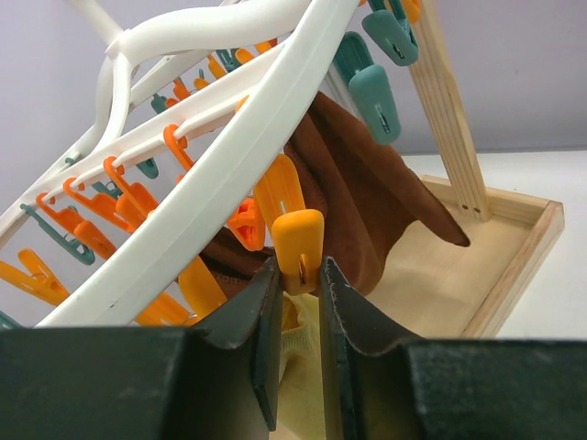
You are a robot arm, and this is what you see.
What's the camera's distance to the point at x=478, y=169? In centimeters, please. No need to be exact. Format: JSON -> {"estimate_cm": 50}
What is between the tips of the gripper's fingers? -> An orange clip
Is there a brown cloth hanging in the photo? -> Yes, there is.
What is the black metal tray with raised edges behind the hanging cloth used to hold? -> The tray isn't black metal; it's light wood.
Is the point at x=500, y=285 set back farther from the camera than the orange clip at x=298, y=238? Format: JSON -> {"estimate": true}
